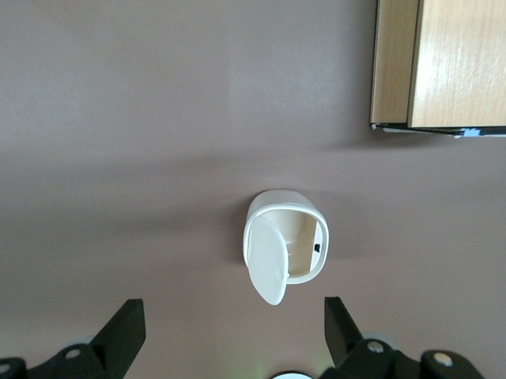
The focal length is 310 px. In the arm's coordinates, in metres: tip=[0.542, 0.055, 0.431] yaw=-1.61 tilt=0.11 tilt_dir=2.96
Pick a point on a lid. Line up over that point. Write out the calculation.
Lid: at (267, 265)
Spot straight below the gripper: (255, 163)
Error right in the picture ≈ 0.019 m
Error up in the picture ≈ -0.121 m
Picture right, in the arm's axes = (cos(yaw), sin(yaw)) = (cos(-1.61), sin(-1.61)) = (-0.039, -0.999)
Picture up, in the arm's axes = (-sin(yaw), cos(yaw)) = (0.999, -0.039)
Move = error right × picture right + error up × picture up = 0.019 × (-0.039, -0.999) + (-0.121) × (0.999, -0.039) = (-0.122, -0.014) m
New position = tip + move = (0.542, 0.055) + (-0.122, -0.014) = (0.420, 0.041) m
Distance to move = √((-0.122)² + (-0.014)²) = 0.123 m
Already lined up (within 0.02 m)? 0.123 ≥ 0.02, so no
